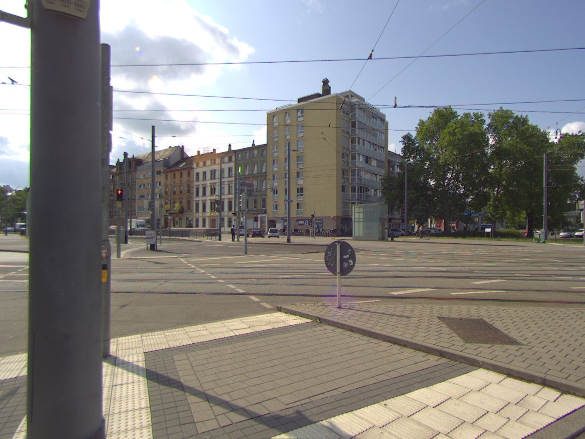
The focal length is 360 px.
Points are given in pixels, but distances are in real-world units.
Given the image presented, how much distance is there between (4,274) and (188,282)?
5.51 metres

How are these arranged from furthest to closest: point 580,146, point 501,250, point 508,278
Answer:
point 580,146 > point 501,250 > point 508,278

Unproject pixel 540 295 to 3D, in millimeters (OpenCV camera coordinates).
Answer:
(5370, 1572, 7855)

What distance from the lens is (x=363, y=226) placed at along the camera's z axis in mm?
44172

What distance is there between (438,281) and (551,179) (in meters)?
63.0

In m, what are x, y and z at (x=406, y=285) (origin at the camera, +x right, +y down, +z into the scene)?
(2.78, 1.57, 8.87)

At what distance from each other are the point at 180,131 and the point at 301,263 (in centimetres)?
1006

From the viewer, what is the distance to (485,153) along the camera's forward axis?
2110 inches

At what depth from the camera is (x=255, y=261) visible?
14497 mm

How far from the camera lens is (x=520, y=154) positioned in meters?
53.0

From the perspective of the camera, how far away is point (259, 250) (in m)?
19.9

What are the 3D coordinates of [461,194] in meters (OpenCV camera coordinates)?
(27.88, -3.92, 59.81)

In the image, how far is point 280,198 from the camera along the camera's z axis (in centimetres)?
6761

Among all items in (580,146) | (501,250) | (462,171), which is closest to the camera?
(501,250)

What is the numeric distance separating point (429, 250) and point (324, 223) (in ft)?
128

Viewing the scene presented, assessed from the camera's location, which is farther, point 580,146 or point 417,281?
point 580,146

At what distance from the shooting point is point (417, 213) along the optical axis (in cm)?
5320

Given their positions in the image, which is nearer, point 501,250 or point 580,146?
point 501,250

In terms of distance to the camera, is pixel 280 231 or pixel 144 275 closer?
pixel 144 275

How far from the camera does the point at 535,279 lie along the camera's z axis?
10.1 m

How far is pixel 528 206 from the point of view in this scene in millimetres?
57259

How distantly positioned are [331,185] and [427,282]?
169 feet

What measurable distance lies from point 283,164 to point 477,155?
1258 inches
